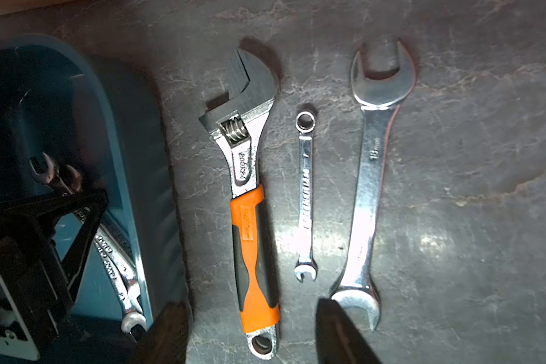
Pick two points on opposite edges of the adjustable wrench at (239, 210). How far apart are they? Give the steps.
Actual span ≈ 17.4 cm
Edge pixels: (238, 49), (240, 318)
Apparent span = √((240 − 238)² + (318 − 49)²) = 269 px
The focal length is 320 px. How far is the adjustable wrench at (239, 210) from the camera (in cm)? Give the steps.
Distance = focal length × actual span / apparent span = 320 × 17.4 / 269 = 20.7 cm
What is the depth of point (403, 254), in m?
0.20
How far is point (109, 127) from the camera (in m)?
0.17
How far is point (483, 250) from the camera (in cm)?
18.7
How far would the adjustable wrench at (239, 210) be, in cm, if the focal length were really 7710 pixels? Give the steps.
Distance = focal length × actual span / apparent span = 7710 × 17.4 / 269 = 498.7 cm
